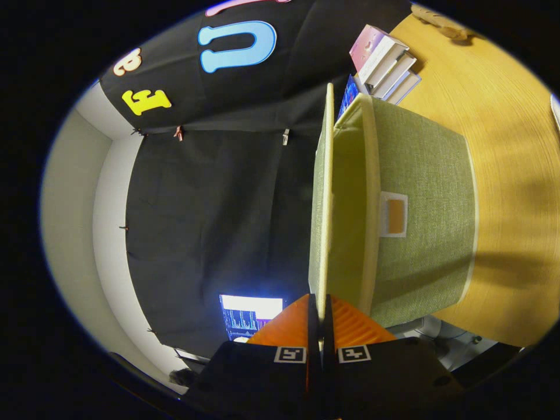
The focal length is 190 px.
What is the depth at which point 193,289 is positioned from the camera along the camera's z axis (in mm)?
1014

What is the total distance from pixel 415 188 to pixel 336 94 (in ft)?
3.036

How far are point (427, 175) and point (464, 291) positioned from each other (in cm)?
20.2

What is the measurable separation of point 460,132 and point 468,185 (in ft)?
0.362

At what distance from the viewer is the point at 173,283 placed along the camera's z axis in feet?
3.331

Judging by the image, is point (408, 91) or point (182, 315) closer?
point (408, 91)

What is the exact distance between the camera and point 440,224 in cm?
14.7

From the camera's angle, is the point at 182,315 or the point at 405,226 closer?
the point at 405,226

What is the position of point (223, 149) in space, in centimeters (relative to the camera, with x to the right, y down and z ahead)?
(-36.0, -41.9, 109.5)

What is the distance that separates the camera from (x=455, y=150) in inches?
6.04

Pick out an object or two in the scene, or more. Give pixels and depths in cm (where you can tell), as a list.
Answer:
- lit screen [250,315]: 87.8 cm
- wooden table [520,205]
- green fabric storage box [426,216]: 14.6 cm

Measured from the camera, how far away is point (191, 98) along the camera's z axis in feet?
2.584

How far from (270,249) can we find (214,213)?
1.297ft

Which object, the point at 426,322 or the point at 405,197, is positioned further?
the point at 426,322

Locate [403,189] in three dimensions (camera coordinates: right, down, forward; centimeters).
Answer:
(11.0, -2.3, 14.6)

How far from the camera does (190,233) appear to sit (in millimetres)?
1059

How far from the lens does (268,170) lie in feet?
3.498

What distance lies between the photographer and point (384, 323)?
142 mm
